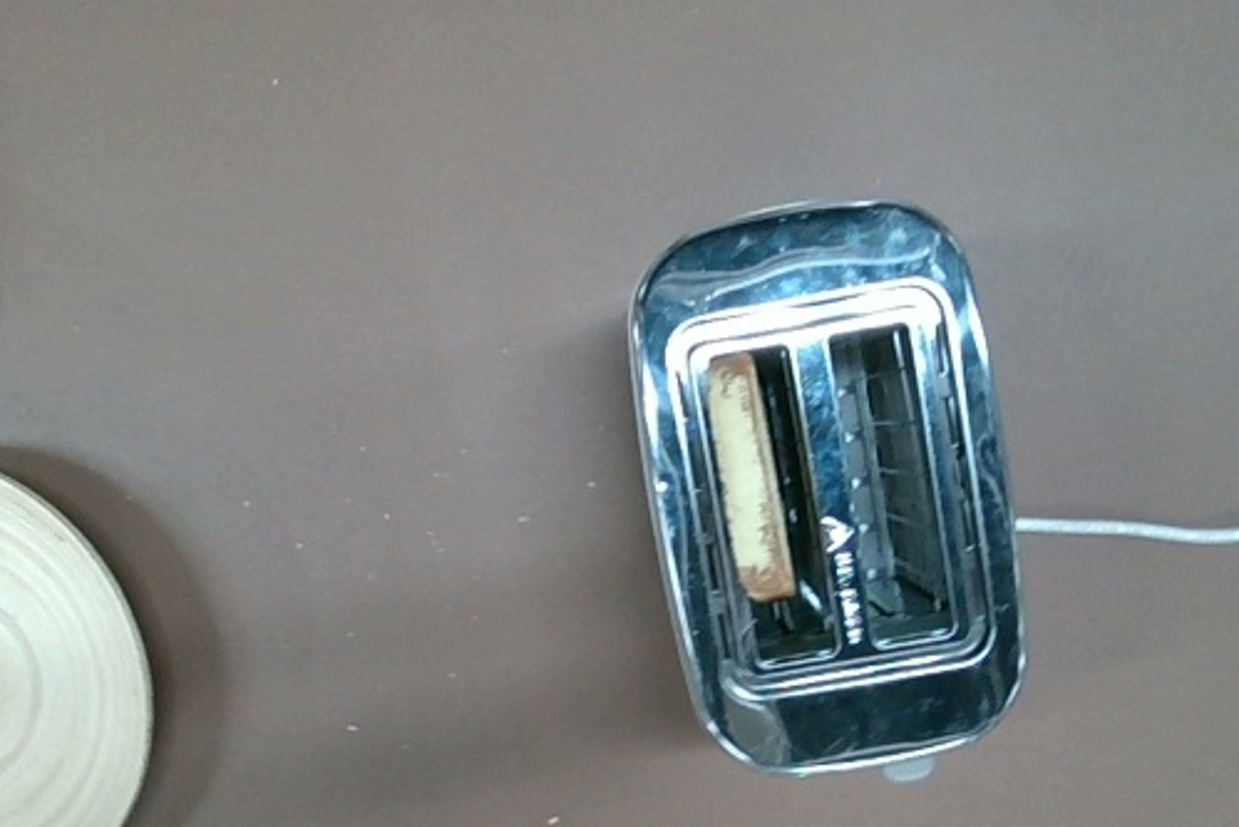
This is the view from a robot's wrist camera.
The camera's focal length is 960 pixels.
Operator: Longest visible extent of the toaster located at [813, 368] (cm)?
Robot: approximately 24.4 centimetres
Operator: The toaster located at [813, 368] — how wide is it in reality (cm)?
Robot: approximately 15.4 centimetres
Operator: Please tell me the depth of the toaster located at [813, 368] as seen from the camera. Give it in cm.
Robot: approximately 41.1 centimetres
